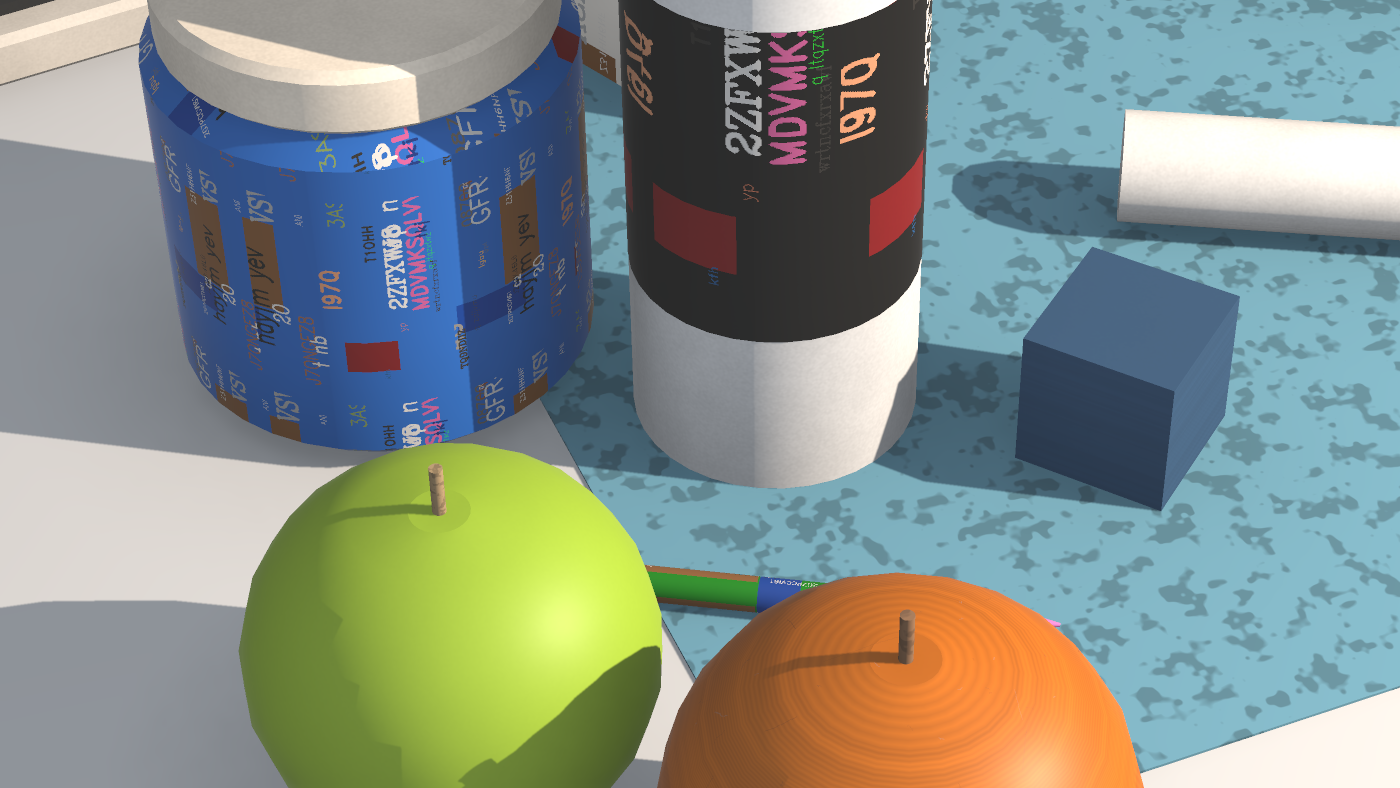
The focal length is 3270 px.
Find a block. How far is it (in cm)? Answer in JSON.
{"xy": [1125, 377], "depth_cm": 64.8}
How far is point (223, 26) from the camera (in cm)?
62.7
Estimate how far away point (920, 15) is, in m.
0.613
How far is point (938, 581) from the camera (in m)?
0.553
